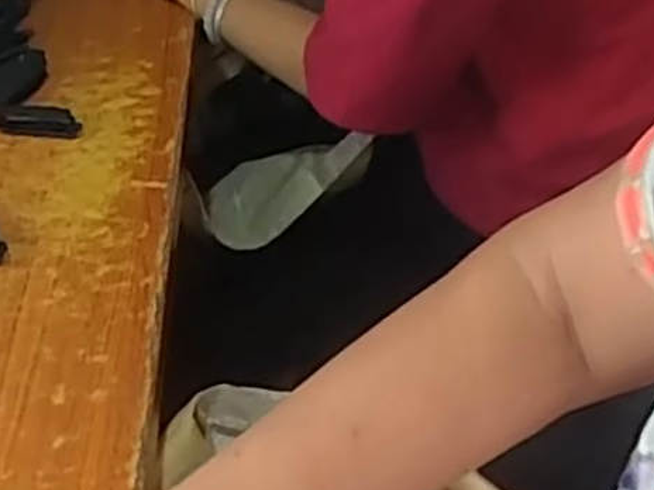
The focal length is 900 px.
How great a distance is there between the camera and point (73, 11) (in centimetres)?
76.1

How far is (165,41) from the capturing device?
748 millimetres

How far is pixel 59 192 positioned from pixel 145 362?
16.7cm

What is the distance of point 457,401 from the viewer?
14.39 inches

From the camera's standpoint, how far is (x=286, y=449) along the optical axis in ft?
1.15

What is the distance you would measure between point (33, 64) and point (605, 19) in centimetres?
42.8

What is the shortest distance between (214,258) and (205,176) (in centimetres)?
14.0

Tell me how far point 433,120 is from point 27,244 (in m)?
0.32

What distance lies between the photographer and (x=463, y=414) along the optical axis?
1.204 feet

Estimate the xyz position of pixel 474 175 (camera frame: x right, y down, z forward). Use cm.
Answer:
(11.3, -5.4, 75.6)

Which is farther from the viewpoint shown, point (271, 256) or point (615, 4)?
point (271, 256)

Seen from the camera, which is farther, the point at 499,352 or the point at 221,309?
the point at 221,309

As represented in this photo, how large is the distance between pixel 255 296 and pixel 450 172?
183 millimetres

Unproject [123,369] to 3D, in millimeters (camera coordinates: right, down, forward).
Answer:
(-117, 72, 506)

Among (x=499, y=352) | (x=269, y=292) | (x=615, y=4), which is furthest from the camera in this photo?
(x=269, y=292)

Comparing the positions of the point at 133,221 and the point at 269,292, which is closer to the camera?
the point at 133,221

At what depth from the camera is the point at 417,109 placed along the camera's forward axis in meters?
0.68

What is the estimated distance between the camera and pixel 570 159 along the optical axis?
0.77 meters

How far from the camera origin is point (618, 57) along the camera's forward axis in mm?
717

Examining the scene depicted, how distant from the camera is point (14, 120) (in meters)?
0.66

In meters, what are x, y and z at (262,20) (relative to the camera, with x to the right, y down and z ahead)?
(-0.056, -0.187, 0.768)

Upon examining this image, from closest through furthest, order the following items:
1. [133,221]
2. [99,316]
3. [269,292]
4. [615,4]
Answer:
[99,316]
[133,221]
[615,4]
[269,292]

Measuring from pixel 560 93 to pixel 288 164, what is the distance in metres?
0.23
